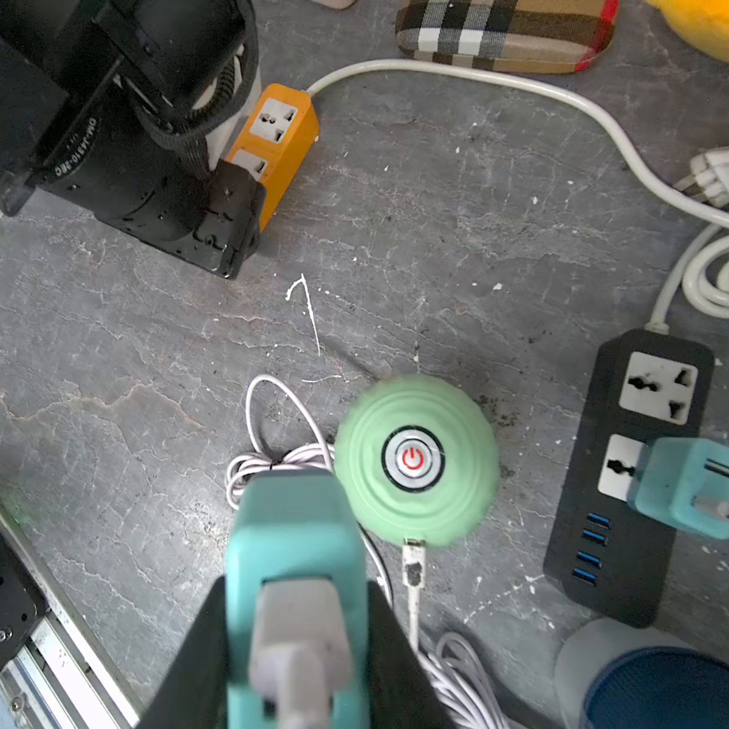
**will need to grip the mint green grinder, how wide is it
A) 16 centimeters B) 8 centimeters**
B

**I'm wondering how far the mint green grinder located at x=417, y=466 is from the black power strip located at x=607, y=555.
A) 37 centimeters B) 14 centimeters C) 9 centimeters D) 23 centimeters**
B

**The black power strip is how far from the camera?
A) 23 centimeters B) 70 centimeters C) 48 centimeters D) 34 centimeters**
A

